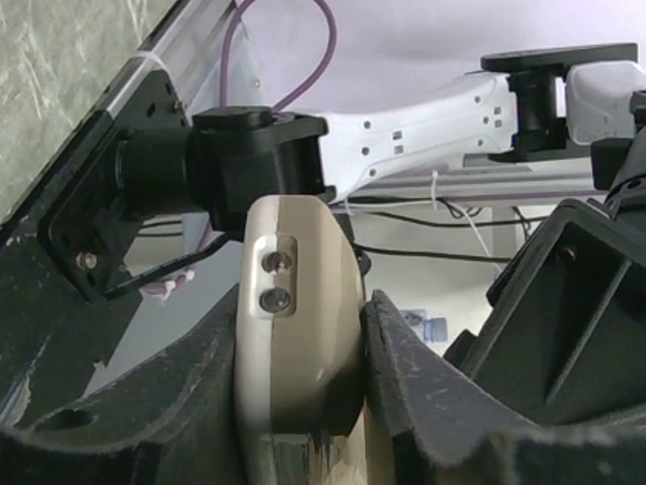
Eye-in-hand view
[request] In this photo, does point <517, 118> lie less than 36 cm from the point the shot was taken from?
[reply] no
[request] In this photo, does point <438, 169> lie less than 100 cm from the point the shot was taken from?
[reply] yes
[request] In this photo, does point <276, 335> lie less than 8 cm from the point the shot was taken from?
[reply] no
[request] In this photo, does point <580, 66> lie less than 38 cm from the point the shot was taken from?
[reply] no
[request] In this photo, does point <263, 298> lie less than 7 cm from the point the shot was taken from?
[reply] no
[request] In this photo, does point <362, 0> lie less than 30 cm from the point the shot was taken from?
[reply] no
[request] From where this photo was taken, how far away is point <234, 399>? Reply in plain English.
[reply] 10.4 cm.
